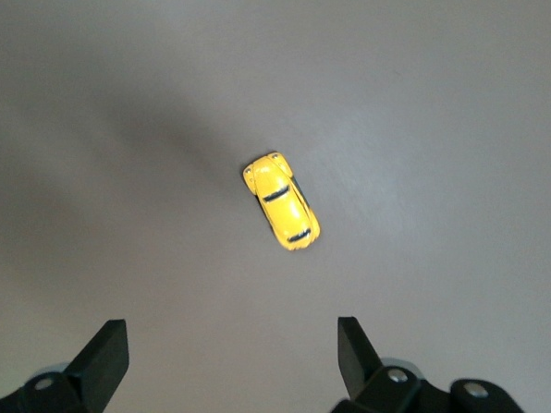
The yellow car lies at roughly 34 cm from the camera.
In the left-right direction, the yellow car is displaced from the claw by 2 cm right.
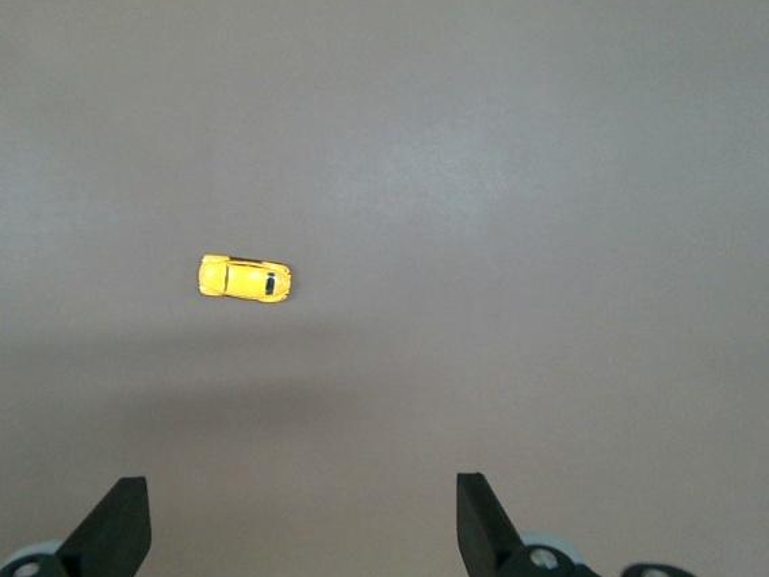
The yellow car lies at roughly 58 cm from the camera.
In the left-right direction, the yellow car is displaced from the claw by 11 cm left.
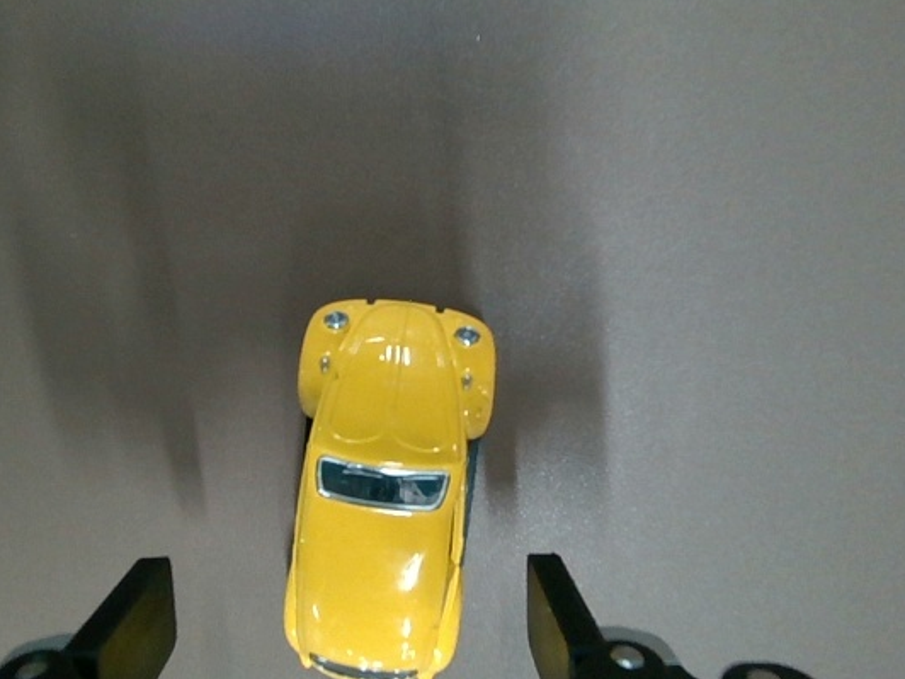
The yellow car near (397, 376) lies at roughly 13 cm from the camera.
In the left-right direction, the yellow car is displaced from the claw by 1 cm right.
